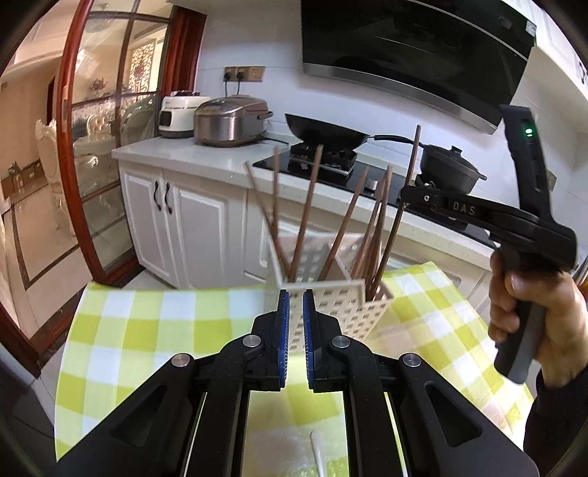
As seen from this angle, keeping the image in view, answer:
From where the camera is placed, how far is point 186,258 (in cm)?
89.6

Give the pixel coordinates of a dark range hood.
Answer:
(415,55)

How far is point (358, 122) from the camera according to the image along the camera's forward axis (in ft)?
2.98

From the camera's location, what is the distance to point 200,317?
30.2 cm

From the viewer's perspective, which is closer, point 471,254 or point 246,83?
point 471,254

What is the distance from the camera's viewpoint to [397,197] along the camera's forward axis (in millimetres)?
583

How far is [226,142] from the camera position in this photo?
2.568 ft

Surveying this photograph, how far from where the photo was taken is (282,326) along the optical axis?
0.300 feet

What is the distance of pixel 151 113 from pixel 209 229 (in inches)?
38.12

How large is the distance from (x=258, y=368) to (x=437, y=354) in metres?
0.37

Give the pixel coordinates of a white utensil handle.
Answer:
(319, 455)

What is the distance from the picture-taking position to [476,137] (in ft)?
2.36

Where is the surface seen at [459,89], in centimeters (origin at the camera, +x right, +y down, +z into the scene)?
(64.0, -60.1, 55.5)

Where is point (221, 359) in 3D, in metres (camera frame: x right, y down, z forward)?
(-0.026, 0.040, 0.068)

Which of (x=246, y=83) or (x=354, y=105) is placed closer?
(x=354, y=105)

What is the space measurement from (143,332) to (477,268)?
0.76 meters

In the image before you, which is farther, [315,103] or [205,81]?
[205,81]

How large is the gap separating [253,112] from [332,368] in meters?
0.95

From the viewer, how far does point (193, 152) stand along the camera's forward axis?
0.72 metres
